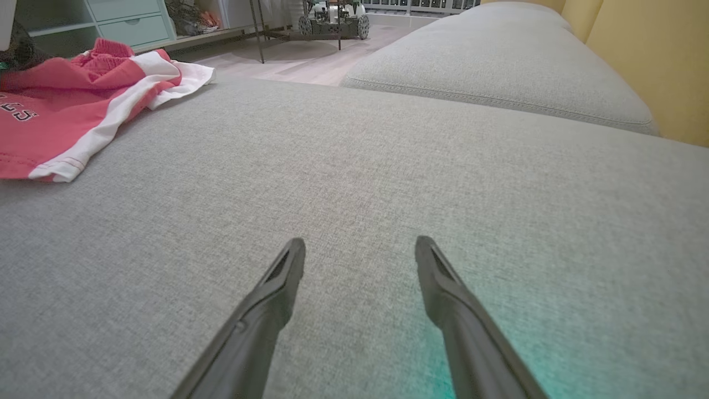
Where in the image can you see a wheeled cart? [332, 22]
At which pixel can you see the garment, and how far away, in metres? [56, 110], 0.23m
If you stretched a string from the surface at [636, 270] straight to the surface at [542, 233], how long would it be? Report lengths in metres. 0.04
Range to the surface at [356, 51]? Report lengths in metres. 2.31
